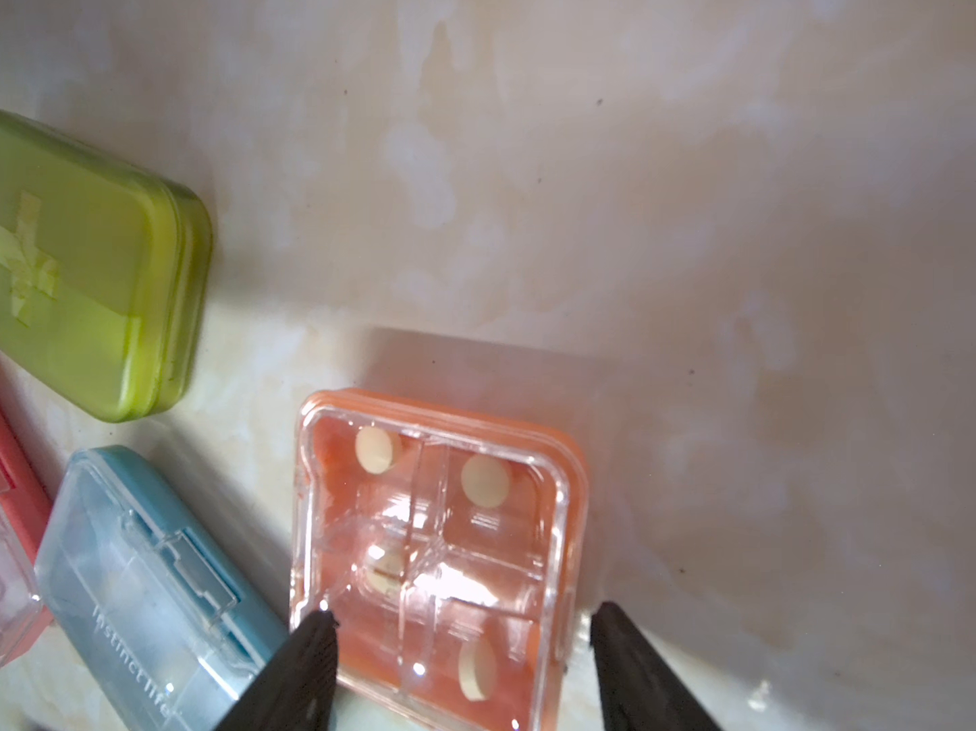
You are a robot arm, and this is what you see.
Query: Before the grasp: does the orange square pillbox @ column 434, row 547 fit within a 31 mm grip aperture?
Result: No.
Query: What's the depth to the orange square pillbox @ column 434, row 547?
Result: 104 mm.
